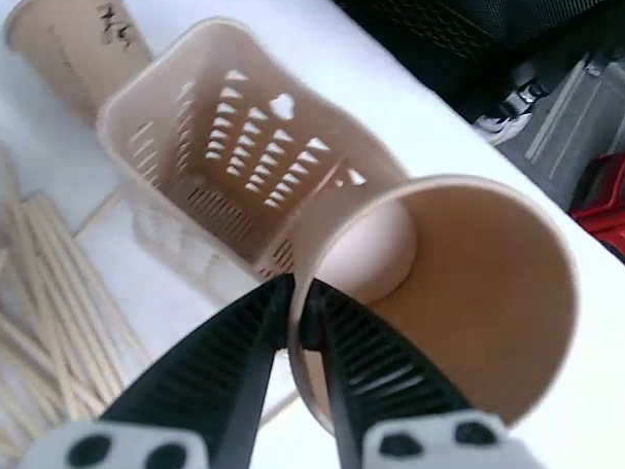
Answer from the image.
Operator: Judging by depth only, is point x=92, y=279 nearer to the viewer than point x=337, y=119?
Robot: No
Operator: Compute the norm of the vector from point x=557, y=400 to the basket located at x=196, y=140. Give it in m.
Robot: About 0.339 m apart.
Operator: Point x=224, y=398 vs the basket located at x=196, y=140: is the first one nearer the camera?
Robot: Yes
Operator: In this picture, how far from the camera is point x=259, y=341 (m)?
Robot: About 0.107 m from the camera.
